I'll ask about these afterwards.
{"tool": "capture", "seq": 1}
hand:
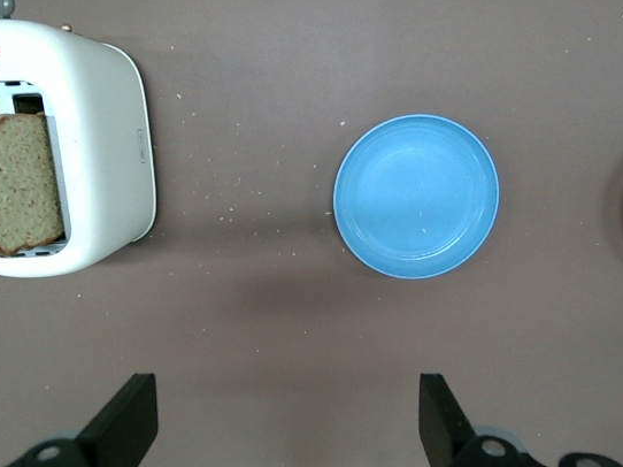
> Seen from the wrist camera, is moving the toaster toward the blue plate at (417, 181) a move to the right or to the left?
right
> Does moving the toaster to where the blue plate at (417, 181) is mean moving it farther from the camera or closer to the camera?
farther
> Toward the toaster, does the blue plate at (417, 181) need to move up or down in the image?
up
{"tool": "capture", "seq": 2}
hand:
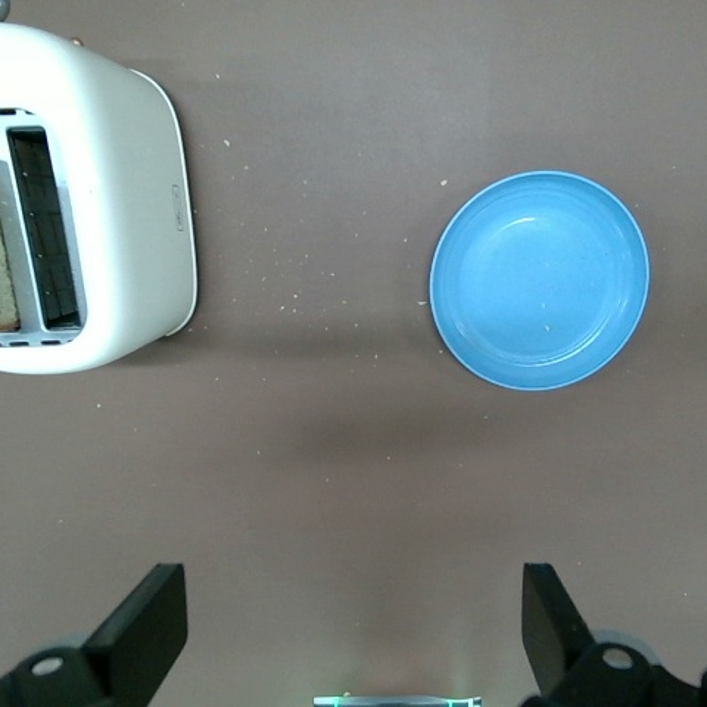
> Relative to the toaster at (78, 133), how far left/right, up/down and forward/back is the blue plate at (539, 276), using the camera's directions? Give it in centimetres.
right by 33.3 cm, down by 6.4 cm and forward by 17.6 cm
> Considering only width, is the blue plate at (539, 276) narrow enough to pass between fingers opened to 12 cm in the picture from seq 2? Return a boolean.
false
